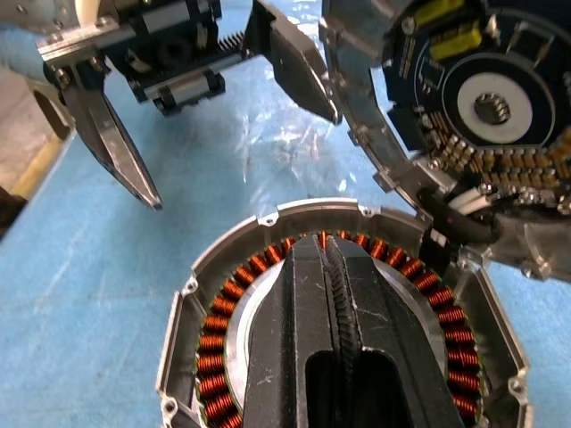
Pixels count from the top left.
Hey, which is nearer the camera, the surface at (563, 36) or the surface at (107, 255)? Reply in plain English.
the surface at (563, 36)
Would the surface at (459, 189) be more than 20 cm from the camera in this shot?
no
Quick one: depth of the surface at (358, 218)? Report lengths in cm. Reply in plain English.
That's 12.4 cm.
